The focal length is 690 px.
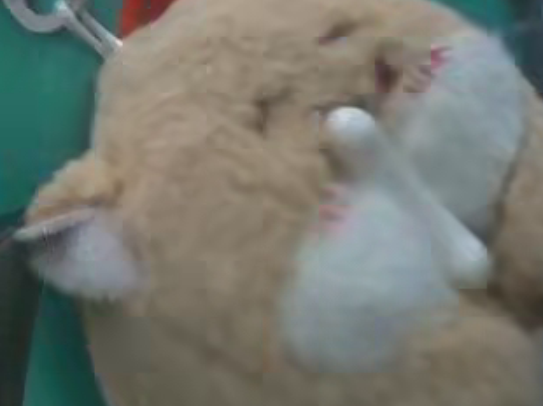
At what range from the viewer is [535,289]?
0.084 m

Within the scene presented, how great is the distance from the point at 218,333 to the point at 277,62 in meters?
0.033

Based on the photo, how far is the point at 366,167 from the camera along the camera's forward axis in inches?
3.17

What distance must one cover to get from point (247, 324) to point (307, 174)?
1.8 centimetres

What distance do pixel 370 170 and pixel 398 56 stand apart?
0.053ft

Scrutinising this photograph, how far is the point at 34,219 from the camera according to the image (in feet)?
0.280

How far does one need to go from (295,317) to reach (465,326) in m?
0.019

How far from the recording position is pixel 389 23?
90mm

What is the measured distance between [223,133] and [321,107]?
0.48 inches

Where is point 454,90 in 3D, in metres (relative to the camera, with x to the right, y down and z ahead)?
(0.022, -0.014, 0.085)

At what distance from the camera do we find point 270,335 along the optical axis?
7.7 cm

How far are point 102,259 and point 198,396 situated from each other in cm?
1.9

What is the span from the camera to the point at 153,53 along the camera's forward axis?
0.091m

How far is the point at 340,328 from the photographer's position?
7.6 cm

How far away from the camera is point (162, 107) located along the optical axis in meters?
0.086

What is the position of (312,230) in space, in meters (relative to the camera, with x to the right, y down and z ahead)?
(0.004, 0.003, 0.078)

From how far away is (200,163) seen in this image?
80mm

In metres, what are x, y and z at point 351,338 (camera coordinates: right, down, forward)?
(0.008, 0.015, 0.076)
